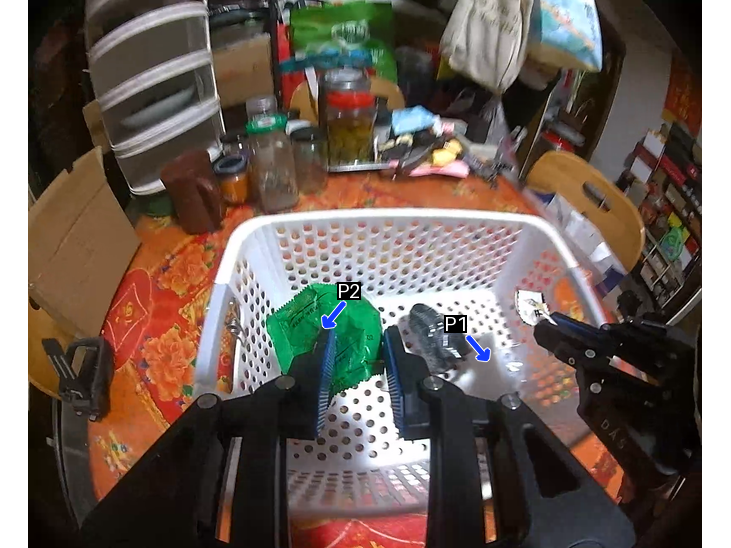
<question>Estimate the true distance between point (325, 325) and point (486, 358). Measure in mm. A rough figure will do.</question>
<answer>roughly 211 millimeters</answer>
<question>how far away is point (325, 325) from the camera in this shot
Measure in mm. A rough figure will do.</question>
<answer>roughly 122 millimeters</answer>
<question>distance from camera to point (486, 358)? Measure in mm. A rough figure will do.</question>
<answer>roughly 245 millimeters</answer>
